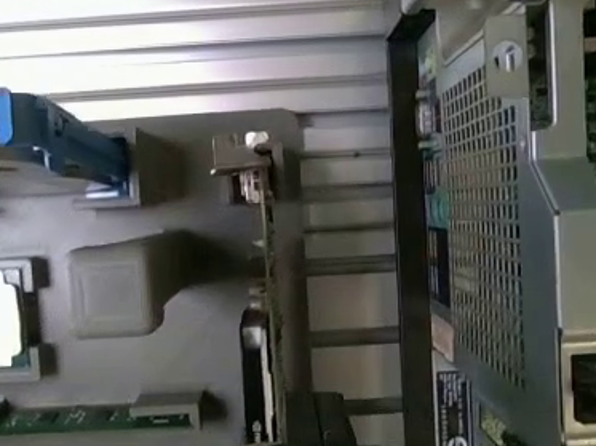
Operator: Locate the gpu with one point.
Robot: (270,267)
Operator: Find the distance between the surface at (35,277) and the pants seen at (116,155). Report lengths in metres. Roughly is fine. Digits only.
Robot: Not in the image.
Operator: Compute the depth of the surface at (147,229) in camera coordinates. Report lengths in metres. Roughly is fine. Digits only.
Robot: 0.34
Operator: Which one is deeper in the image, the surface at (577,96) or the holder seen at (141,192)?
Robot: holder seen at (141,192)
